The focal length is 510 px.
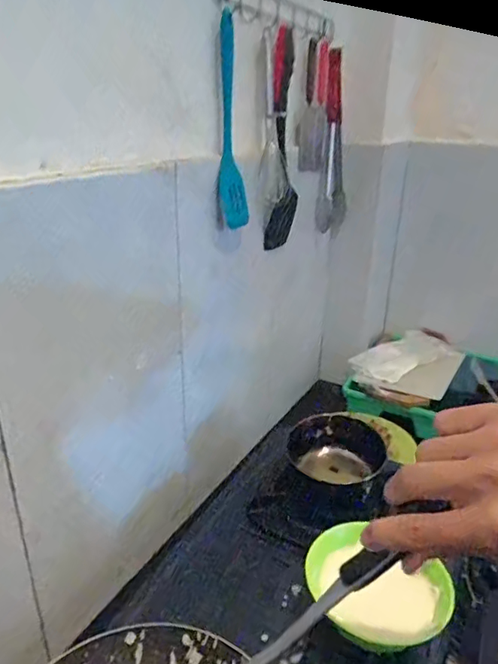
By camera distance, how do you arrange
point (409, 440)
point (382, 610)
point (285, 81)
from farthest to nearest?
point (409, 440) > point (285, 81) > point (382, 610)

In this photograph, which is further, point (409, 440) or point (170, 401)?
point (409, 440)

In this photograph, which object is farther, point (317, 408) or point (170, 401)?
point (317, 408)

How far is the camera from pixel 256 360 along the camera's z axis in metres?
1.338

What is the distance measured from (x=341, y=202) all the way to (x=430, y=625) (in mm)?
888

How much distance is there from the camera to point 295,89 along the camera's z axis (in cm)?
88.5

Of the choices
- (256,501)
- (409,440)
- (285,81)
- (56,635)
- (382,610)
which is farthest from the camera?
(409,440)

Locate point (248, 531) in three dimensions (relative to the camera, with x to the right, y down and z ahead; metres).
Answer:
(-0.001, 0.278, 0.716)

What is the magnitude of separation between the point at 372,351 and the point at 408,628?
0.752 m

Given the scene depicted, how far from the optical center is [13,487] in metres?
0.542

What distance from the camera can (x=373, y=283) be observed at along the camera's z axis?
1375 millimetres

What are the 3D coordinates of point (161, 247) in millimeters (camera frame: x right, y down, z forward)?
(-116, -112, 682)

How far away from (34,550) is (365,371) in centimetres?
79.1

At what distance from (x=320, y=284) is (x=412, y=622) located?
874 mm

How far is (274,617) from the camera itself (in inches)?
23.89

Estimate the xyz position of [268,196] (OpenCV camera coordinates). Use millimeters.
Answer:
(34, -233, 881)

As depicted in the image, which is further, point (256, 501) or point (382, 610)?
point (256, 501)

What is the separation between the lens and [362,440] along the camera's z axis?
0.797m

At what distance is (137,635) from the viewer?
1.648 ft

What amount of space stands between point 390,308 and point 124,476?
3.293 ft

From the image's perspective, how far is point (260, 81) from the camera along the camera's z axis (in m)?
0.809

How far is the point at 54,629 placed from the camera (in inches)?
25.14

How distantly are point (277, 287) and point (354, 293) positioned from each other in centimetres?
25.4
